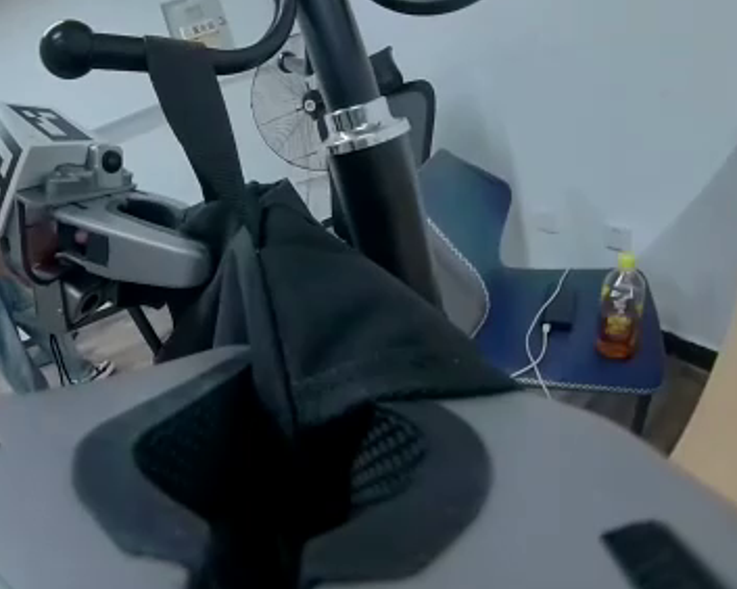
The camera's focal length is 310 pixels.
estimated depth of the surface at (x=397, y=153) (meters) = 0.17
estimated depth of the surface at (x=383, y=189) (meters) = 0.17
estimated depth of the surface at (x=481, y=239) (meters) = 0.84
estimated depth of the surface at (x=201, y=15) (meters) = 1.54
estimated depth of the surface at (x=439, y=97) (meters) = 1.23
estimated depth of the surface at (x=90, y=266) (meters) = 0.14
